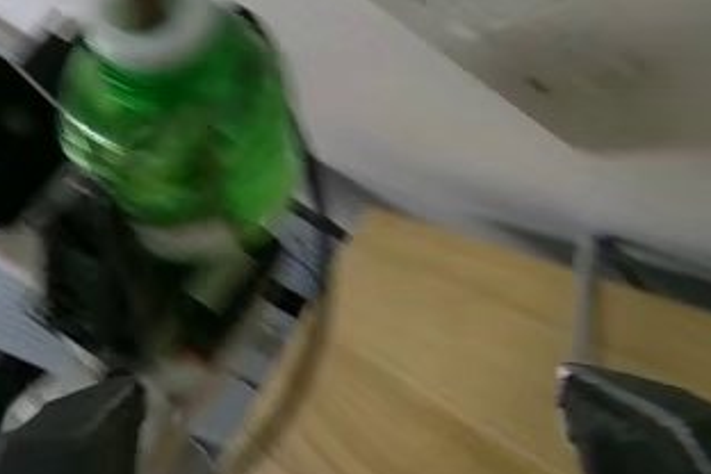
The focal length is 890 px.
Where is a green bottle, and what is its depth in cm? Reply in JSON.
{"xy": [176, 112], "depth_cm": 15.4}
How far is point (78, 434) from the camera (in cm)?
8.1
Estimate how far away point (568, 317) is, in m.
0.468
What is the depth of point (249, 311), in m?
0.234
